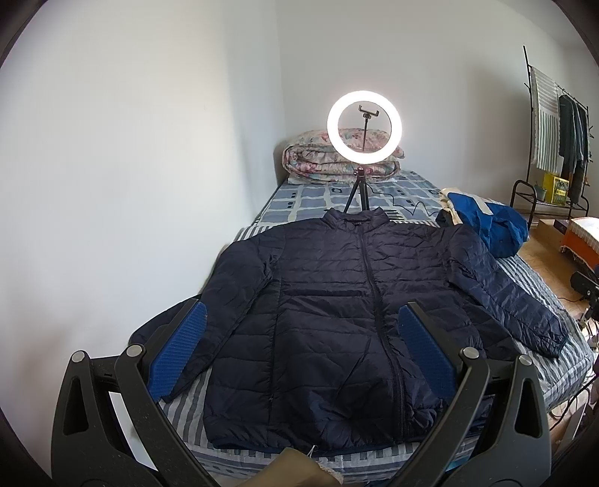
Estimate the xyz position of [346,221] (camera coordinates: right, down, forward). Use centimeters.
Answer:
(16.4, -6.2, 81.4)

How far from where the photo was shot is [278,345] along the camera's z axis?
1.227 ft

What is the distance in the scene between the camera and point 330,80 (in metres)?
1.433

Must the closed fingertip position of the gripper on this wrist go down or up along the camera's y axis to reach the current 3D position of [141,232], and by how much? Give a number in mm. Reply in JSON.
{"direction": "up", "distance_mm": 46}

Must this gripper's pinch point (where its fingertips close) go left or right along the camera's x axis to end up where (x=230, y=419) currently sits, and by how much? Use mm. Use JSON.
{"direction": "left", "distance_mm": 105}

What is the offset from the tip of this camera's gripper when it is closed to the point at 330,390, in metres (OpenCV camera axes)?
(0.042, 0.186, 0.152)

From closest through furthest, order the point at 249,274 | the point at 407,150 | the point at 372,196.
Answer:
1. the point at 249,274
2. the point at 372,196
3. the point at 407,150

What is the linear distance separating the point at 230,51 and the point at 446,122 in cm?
171.3

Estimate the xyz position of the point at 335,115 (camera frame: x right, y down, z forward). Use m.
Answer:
(0.117, -0.416, 0.697)

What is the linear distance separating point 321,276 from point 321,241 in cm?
17.5

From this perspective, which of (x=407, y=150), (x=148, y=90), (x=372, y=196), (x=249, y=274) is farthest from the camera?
(x=407, y=150)

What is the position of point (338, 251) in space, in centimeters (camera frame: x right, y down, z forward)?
(10.7, 3.6, 65.1)

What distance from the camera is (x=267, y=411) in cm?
27.0

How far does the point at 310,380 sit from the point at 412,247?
19.07 inches

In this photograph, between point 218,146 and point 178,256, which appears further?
point 218,146

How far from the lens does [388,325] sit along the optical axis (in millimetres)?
388

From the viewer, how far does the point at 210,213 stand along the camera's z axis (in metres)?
0.613

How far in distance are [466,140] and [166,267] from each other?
7.239ft

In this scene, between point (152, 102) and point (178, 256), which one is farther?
point (178, 256)

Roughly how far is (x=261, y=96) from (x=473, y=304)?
1208mm

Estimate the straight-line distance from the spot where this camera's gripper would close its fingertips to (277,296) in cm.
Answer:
37.8

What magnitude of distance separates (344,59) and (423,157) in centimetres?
100.5

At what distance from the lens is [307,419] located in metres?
0.250

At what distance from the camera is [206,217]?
58.5 cm

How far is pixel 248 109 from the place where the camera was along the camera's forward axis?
0.844 m

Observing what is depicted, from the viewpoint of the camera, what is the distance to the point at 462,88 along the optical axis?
126.0 cm
